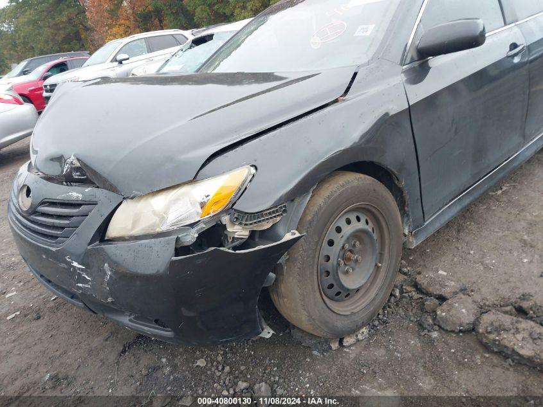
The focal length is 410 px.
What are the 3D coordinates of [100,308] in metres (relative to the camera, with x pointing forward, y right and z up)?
(1.80, -0.75, -0.46)

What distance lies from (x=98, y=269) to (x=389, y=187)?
1432 mm

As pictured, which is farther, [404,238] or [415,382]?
[404,238]

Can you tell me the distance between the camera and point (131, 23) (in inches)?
1068

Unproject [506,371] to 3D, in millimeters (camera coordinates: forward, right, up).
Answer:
(1790, 1017, -728)

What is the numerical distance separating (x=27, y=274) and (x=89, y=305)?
168 centimetres

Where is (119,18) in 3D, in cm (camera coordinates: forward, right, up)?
(2729, -1002, 1221)

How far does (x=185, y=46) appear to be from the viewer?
20.1ft

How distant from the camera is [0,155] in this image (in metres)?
7.89

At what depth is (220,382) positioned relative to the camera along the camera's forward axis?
6.31 feet

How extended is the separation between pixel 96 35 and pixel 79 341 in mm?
33239

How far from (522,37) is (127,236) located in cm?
281

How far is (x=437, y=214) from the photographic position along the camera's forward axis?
2.36 m

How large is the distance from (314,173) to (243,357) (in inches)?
39.7

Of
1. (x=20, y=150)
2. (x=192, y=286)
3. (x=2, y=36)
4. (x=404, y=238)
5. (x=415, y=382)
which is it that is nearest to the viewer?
(x=192, y=286)

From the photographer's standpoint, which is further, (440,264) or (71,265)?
(440,264)

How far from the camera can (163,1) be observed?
84.4ft

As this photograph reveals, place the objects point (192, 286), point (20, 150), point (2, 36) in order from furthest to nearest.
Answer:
point (2, 36)
point (20, 150)
point (192, 286)

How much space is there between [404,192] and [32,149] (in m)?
1.96

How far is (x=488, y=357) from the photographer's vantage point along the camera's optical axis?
187cm

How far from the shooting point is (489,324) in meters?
1.97

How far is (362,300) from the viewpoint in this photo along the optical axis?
2.06 meters

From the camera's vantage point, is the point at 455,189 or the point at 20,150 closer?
the point at 455,189
